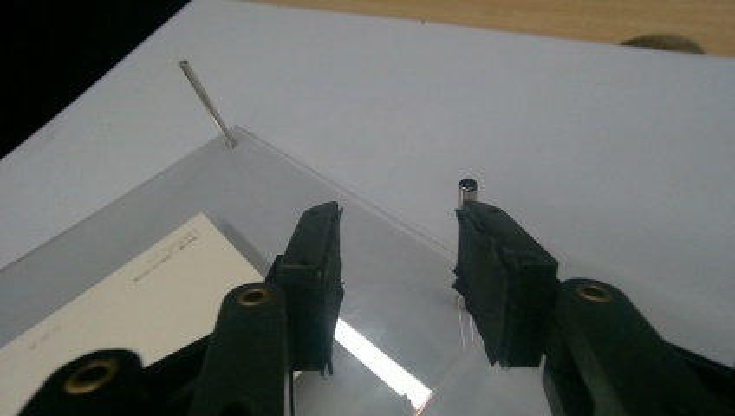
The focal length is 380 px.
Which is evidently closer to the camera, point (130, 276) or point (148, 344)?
point (148, 344)

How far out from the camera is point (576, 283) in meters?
0.070

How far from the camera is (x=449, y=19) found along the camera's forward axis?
1.056 ft

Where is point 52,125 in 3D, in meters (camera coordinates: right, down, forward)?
(-0.372, -0.097, 0.443)

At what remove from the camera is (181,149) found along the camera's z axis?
1.038 feet

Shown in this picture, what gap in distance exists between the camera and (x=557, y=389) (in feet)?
0.215

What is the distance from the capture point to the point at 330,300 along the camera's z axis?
0.079m

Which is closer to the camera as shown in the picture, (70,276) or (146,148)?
(70,276)

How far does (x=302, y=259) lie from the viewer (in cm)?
7.5

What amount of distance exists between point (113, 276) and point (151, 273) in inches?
1.35

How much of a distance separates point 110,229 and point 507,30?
13.53 inches

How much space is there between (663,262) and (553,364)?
0.114m

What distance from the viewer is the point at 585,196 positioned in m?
0.175

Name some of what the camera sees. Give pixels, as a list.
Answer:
- capped metal post (467, 189)

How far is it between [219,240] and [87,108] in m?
0.331

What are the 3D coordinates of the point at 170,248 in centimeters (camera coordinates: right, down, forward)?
(-13.2, 2.8, 25.2)

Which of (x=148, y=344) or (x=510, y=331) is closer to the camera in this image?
(x=510, y=331)

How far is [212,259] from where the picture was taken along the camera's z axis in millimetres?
234
